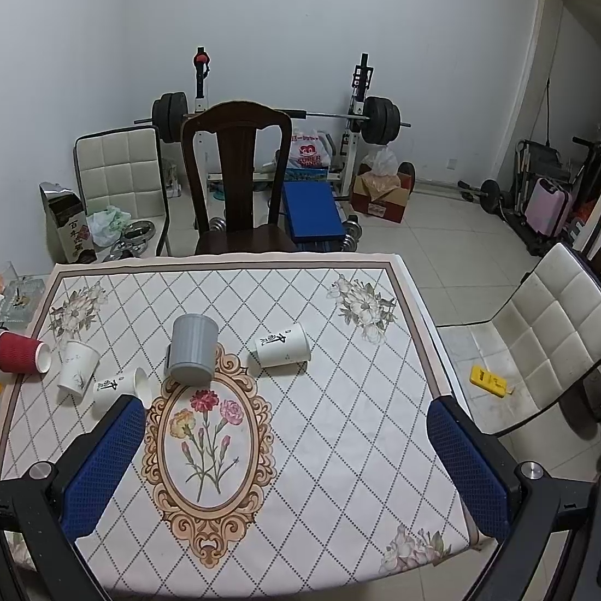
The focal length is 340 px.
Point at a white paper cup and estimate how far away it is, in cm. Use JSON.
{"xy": [281, 348], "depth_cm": 57.7}
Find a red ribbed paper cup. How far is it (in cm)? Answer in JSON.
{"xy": [16, 353], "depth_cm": 49.9}
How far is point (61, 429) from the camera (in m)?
0.48
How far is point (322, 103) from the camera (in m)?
2.04
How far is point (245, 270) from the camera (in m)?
0.78
